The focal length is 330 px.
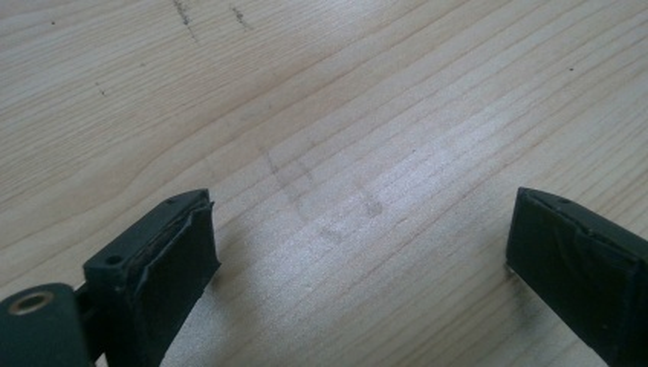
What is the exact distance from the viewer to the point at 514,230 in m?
0.085

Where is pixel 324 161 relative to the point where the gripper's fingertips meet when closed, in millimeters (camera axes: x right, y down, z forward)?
(-9, -15, 3)

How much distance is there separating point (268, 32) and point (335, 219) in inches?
3.39

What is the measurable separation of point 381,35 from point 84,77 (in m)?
0.123

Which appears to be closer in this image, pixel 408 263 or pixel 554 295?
pixel 554 295

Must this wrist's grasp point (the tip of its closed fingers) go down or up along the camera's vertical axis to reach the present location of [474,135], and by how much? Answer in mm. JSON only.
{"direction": "up", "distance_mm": 25}

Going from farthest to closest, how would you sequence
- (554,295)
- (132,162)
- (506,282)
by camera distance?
(132,162)
(506,282)
(554,295)

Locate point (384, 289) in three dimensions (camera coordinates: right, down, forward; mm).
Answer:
(18, 32, 100)

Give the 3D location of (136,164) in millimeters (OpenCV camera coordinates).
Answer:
(-68, -7, 119)

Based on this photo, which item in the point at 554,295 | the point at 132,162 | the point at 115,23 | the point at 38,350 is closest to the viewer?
the point at 38,350

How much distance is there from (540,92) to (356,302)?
4.04 inches

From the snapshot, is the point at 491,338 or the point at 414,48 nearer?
the point at 491,338

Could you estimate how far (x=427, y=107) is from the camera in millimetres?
123

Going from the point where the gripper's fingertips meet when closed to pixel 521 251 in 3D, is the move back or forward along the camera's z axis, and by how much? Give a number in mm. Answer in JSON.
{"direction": "back", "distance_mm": 30}

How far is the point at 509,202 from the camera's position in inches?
4.27

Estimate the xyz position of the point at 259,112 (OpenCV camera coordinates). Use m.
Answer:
(-0.025, -0.027, 0.125)

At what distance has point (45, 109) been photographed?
0.427 feet

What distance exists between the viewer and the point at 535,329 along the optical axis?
9.5cm

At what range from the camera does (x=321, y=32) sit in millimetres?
139

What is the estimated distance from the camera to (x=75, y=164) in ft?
0.395

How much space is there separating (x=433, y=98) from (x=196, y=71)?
0.309ft

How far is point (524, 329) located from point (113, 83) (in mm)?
170

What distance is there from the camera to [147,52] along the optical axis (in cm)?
13.8

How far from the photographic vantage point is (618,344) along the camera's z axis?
6.1 centimetres

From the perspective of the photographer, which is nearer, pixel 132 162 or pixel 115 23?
pixel 132 162

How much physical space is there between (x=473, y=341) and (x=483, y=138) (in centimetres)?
6.7

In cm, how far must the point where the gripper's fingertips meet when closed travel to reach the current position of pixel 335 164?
1.5
